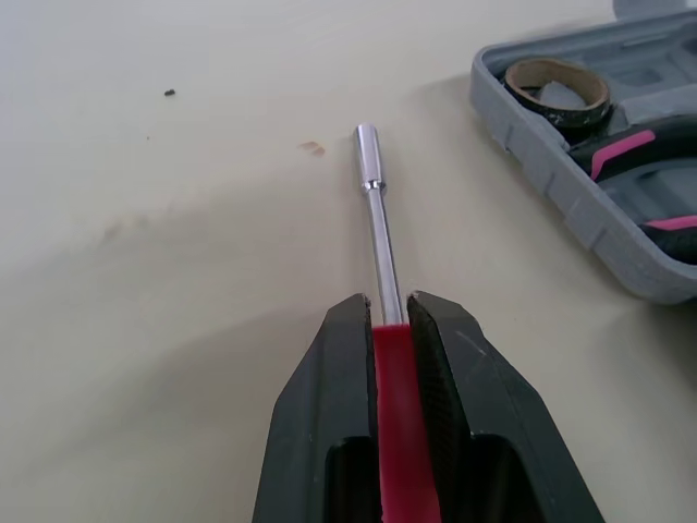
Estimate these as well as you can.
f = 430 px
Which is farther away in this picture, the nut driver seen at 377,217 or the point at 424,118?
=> The point at 424,118.
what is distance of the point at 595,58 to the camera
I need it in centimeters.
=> Roughly 18.0 centimeters.
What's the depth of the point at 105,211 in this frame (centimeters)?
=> Roughly 14.8 centimeters.
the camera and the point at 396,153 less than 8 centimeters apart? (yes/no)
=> No.
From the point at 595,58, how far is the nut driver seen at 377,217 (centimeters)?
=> Roughly 12.8 centimeters.
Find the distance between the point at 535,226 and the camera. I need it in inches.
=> Roughly 5.8 inches.
